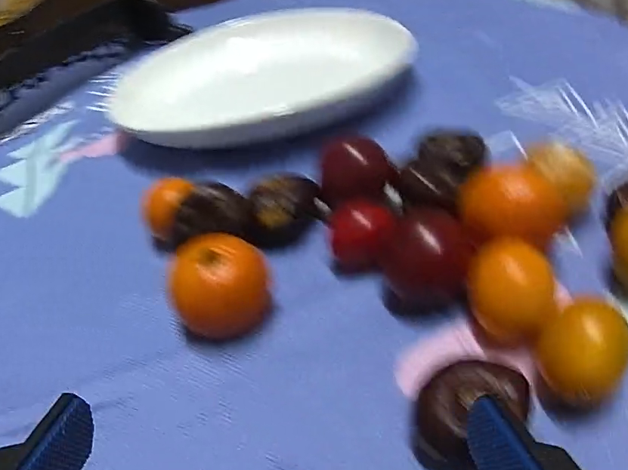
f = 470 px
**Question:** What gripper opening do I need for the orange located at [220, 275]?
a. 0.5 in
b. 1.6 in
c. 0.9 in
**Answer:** b

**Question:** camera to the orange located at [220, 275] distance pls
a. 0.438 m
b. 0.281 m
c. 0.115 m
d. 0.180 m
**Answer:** d

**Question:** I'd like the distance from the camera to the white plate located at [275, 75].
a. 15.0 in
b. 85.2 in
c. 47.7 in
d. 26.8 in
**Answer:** a

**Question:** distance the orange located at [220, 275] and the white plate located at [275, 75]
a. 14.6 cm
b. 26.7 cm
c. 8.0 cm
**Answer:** b

